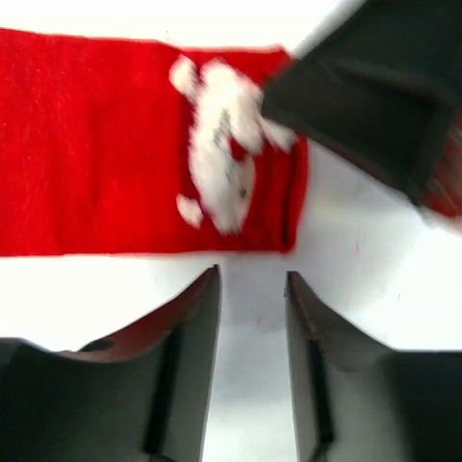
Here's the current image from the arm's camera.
Looking down the gripper's axis, the fingertips are behind the red sock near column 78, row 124 by 30 mm.
The lateral shift required before the jaws line up with the red sock is 61 mm left.
